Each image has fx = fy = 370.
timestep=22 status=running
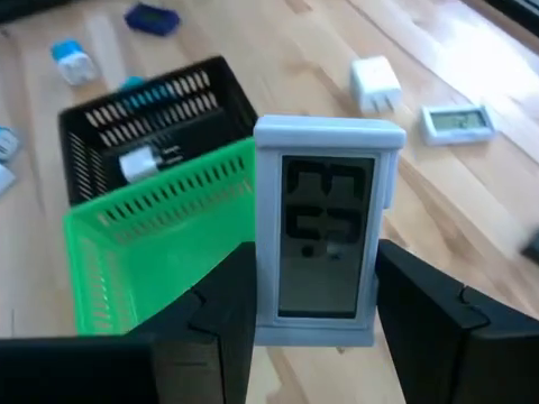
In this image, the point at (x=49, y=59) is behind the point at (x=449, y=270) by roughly 193 mm.
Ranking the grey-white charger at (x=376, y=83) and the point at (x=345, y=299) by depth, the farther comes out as the grey-white charger at (x=376, y=83).
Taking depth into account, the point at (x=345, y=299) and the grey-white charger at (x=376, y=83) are 288 mm apart.
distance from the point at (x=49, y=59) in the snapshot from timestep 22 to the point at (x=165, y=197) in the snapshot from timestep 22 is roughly 310 mm
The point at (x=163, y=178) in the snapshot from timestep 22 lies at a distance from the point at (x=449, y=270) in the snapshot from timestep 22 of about 222 mm.
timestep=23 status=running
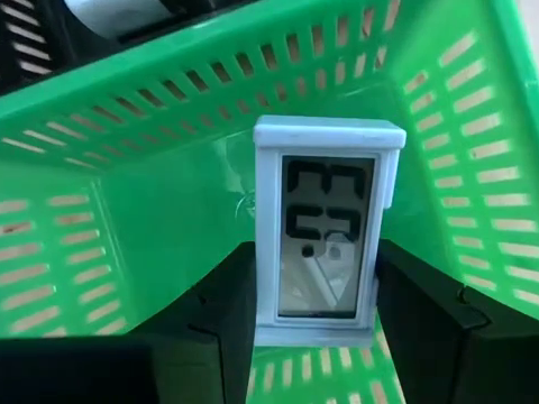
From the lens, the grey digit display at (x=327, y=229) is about 91 mm away.
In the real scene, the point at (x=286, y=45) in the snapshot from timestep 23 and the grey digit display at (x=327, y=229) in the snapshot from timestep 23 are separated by 50 mm, point to point.
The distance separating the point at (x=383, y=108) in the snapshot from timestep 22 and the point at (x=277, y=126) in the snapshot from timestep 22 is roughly 298 mm.
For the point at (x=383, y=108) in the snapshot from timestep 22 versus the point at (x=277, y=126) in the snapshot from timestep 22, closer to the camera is the point at (x=277, y=126) in the snapshot from timestep 22.
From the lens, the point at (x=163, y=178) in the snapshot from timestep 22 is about 271 mm away.
